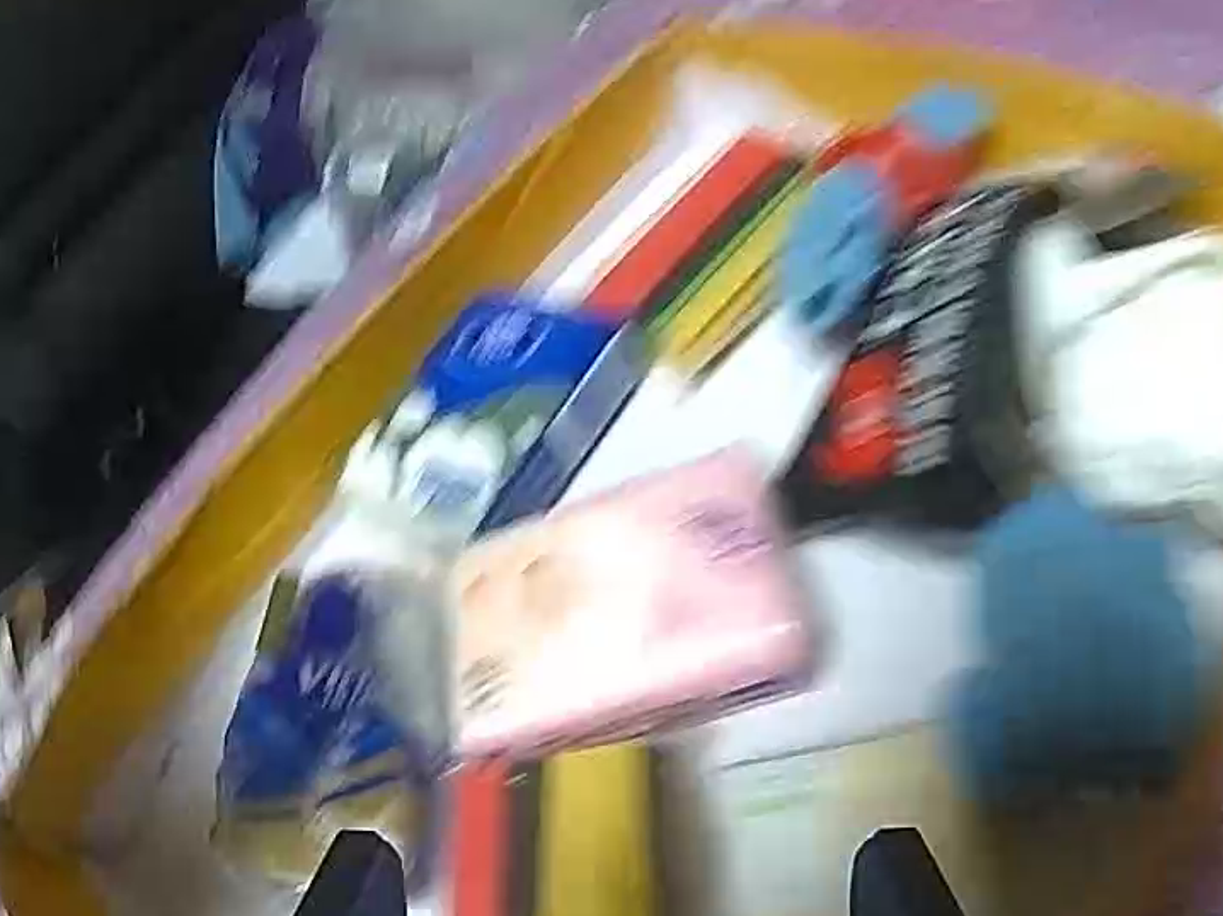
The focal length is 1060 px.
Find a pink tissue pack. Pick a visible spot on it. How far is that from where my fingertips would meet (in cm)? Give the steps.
Where the fingertips would meet: at (629, 879), depth ~ 12.9 cm
Pink tissue pack: at (624, 613), depth ~ 21.0 cm
Ahead = object depth - fingertip depth = 21.0 - 12.9 = 8.1 cm
Right of the fingertips ~ 0.0 cm
Down from the fingertips ~ -3.2 cm
Straight-line distance = sqrt(ahead**2 + right**2 + down**2) = sqrt(8.1**2 + 0.0**2 + (-3.2)**2) = 8.7 cm
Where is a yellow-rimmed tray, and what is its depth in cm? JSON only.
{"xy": [1125, 860], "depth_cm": 16.8}
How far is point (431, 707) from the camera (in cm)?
22.1
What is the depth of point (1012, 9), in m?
0.31
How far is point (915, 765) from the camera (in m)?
0.19
